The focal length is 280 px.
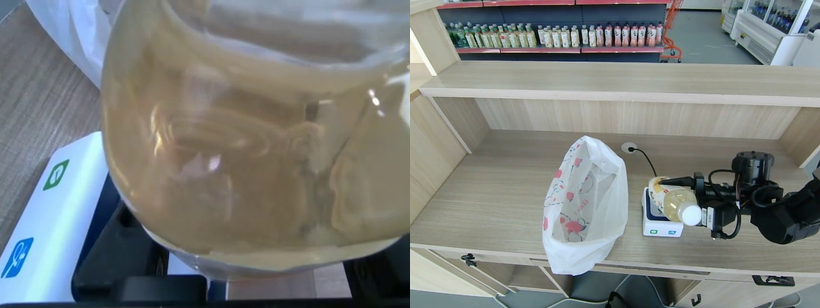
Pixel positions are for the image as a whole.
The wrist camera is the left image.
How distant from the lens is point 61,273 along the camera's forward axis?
0.115 meters

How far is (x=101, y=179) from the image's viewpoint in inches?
5.65

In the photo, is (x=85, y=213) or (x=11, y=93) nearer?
(x=85, y=213)

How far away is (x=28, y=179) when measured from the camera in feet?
0.560

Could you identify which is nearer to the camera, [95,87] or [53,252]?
[53,252]

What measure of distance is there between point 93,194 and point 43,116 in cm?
8.7

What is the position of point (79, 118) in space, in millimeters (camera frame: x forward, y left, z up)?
(211, 92, 26)

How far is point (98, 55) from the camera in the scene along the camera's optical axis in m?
0.191

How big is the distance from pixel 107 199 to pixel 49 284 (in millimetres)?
42

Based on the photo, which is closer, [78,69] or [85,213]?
[85,213]

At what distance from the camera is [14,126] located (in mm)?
175

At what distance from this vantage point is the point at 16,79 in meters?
0.186

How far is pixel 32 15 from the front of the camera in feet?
0.685

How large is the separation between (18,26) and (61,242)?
161 mm

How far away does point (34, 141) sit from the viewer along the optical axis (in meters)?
0.181

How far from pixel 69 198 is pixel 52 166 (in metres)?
0.042

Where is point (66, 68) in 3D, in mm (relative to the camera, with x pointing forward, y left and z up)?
(216, 103, 64)
